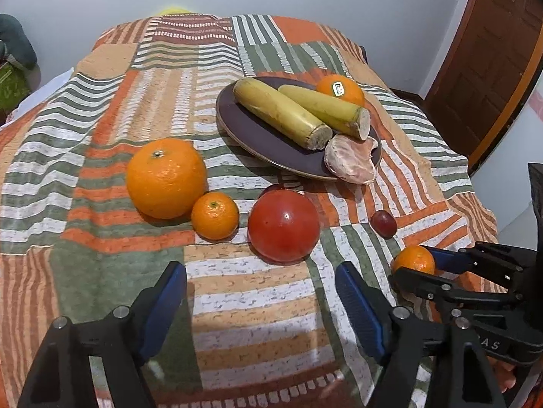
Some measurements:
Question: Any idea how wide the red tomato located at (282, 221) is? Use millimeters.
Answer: 48

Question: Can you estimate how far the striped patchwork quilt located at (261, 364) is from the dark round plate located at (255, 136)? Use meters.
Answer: 0.197

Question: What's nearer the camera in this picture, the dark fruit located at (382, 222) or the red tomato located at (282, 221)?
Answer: red tomato

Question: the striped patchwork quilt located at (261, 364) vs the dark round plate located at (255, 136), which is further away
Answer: dark round plate

